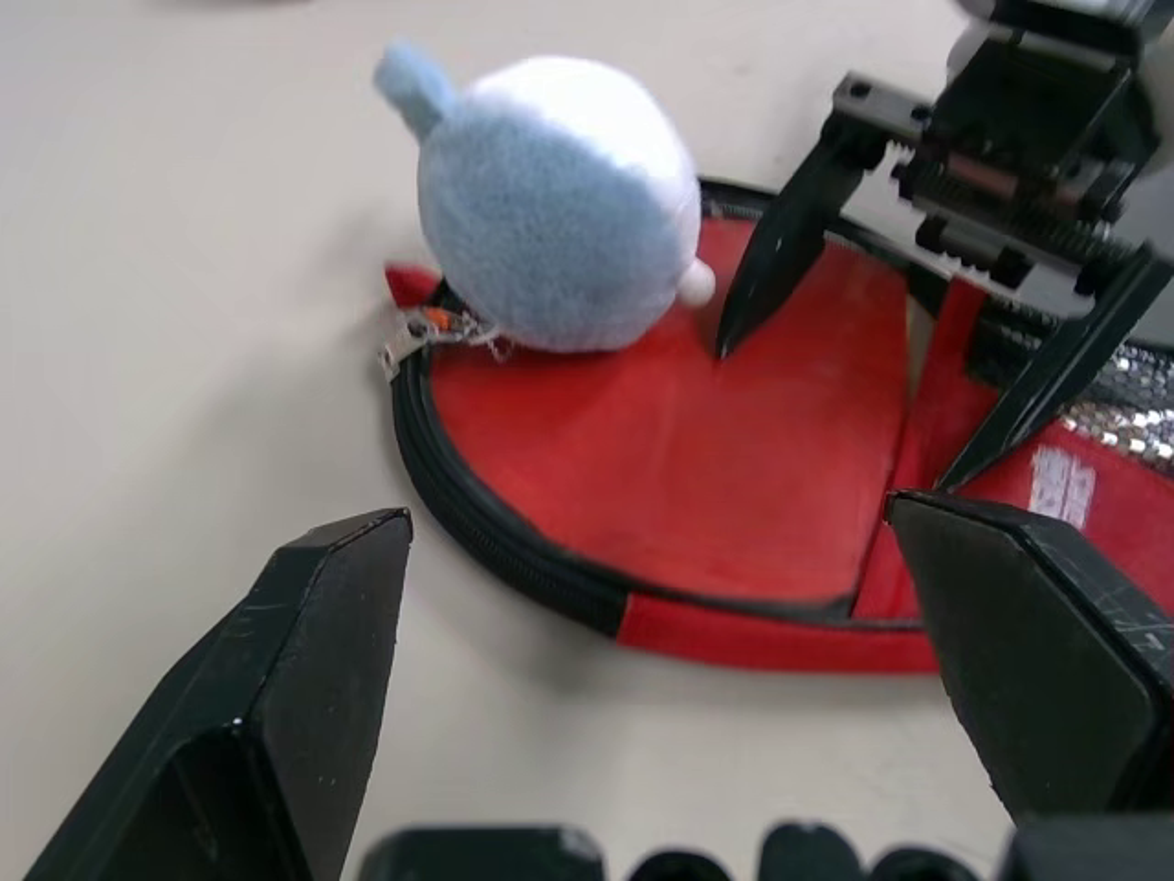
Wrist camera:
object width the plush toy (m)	0.069
